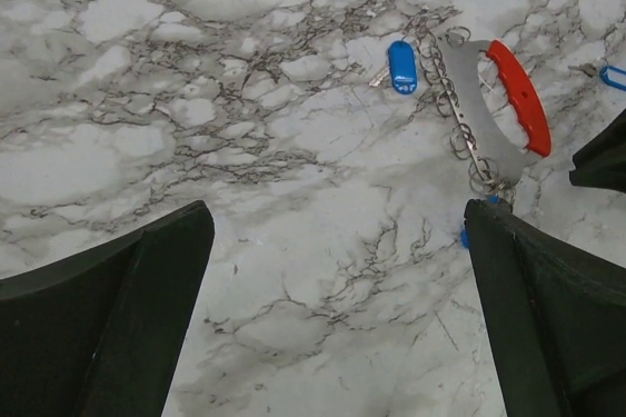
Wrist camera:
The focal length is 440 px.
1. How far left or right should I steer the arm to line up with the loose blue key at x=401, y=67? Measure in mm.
Roughly 45mm right.
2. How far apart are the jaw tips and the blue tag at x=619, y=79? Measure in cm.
It measures 40.6cm.
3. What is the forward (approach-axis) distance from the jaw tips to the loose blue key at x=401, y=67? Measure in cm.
Estimated 21.3cm.
